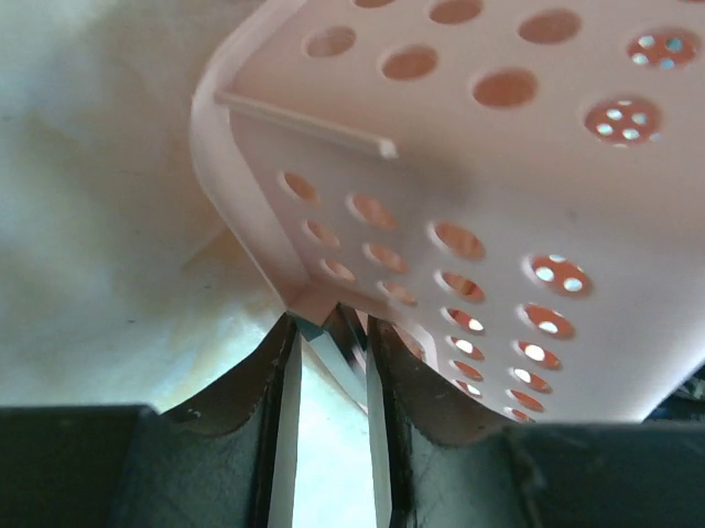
Need depth of the point at x=301, y=300 from the camera. Tell me briefly.
Its depth is about 131 millimeters.
Need depth of the point at x=253, y=503 from the camera. Tell me briefly.
Its depth is about 67 millimeters.
Need depth of the point at x=91, y=100 from the camera. Tell me briefly.
Its depth is about 100 millimeters.
